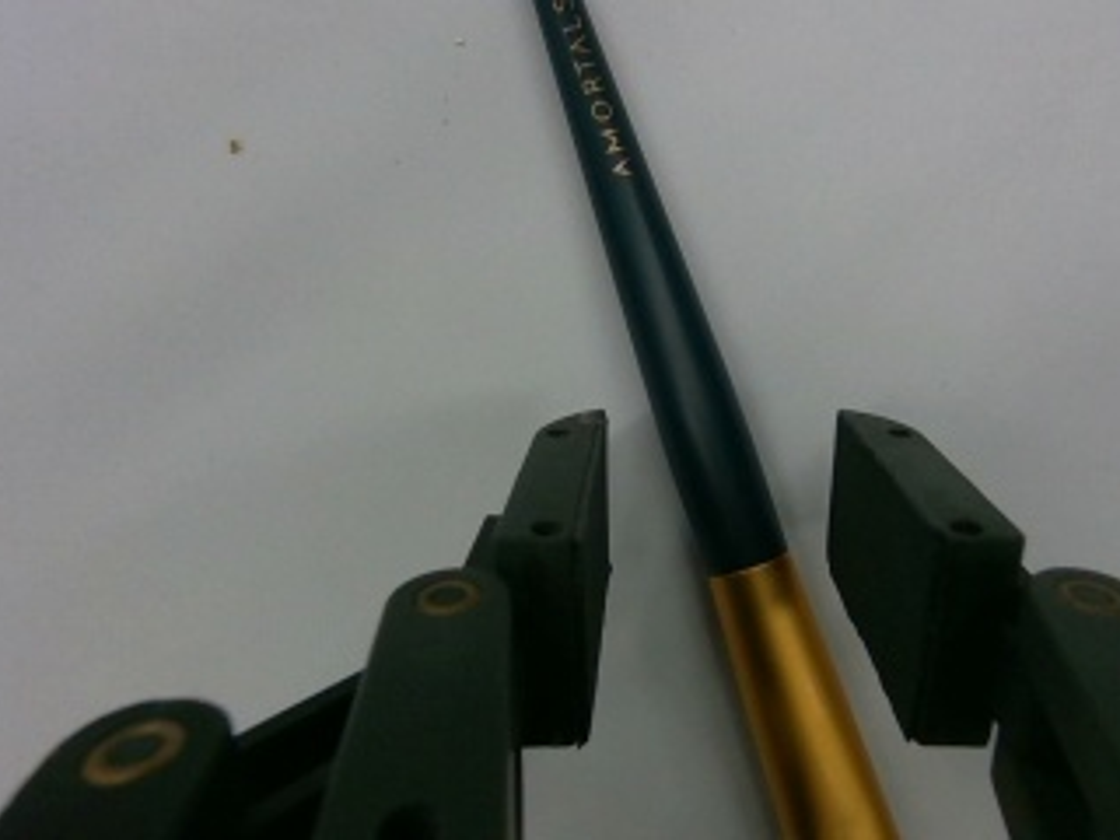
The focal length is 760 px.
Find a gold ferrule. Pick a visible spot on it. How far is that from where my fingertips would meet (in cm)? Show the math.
Where the fingertips would meet: at (725, 471), depth ~ 11.4 cm
Gold ferrule: at (806, 743), depth ~ 9.2 cm
Ahead = object depth - fingertip depth = 9.2 - 11.4 = -2.2 cm
Right of the fingertips ~ 0.8 cm
Down from the fingertips ~ 3.2 cm
Distance = sqrt(ahead**2 + right**2 + down**2) = sqrt((-2.2)**2 + 0.8**2 + 3.2**2) = 4.0 cm
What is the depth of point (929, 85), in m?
0.123
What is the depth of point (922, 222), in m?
0.122
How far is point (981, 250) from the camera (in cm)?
12.2
